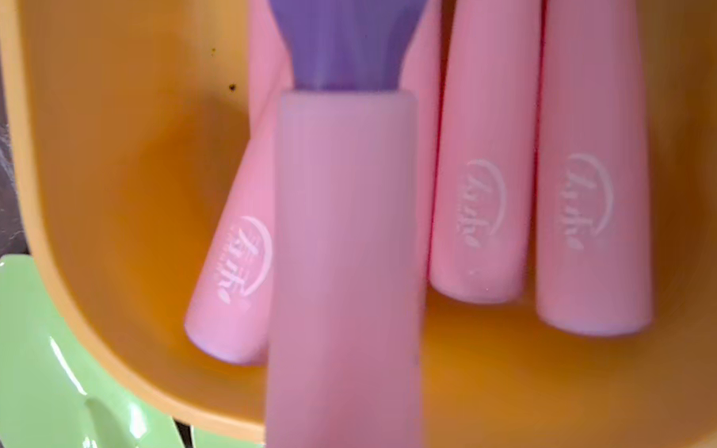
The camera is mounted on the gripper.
1. Depth check: which is nearer the camera, the spot at 74,234 or the spot at 1,186?
The spot at 74,234.
2. How far back from the lens is the spot at 35,203?
11.8 centimetres.
3. What's the as-the-crow-flies distance from the spot at 51,265 to the spot at 666,253?
14.4 centimetres.
4. If you stretched a string from the spot at 1,186 straight to the spot at 233,407, how long would it be?
14.0 centimetres.
5. So how far away from us is the spot at 105,361 in this picture?
12.5 centimetres.
